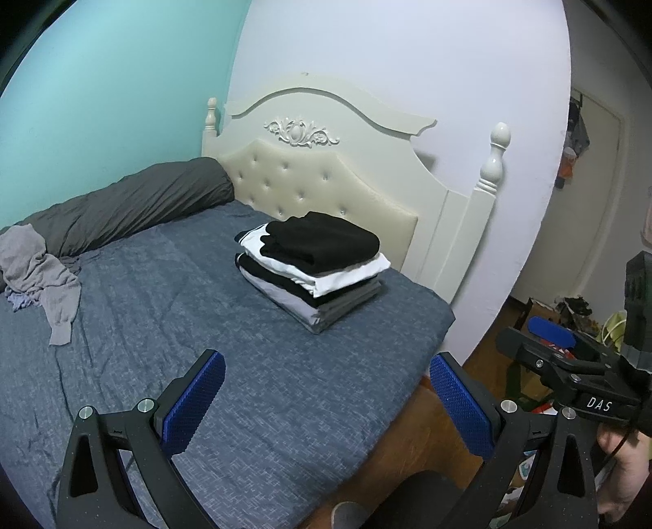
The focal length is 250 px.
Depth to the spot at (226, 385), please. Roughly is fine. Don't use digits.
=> forty-two centimetres
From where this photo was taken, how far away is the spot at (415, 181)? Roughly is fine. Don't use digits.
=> sixty-eight centimetres
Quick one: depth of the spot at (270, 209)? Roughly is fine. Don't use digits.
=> one hundred five centimetres
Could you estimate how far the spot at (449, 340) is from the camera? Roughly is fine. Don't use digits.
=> eighty-nine centimetres
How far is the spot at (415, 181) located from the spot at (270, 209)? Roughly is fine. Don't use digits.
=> sixty-three centimetres
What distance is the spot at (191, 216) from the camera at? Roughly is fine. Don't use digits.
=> one hundred one centimetres
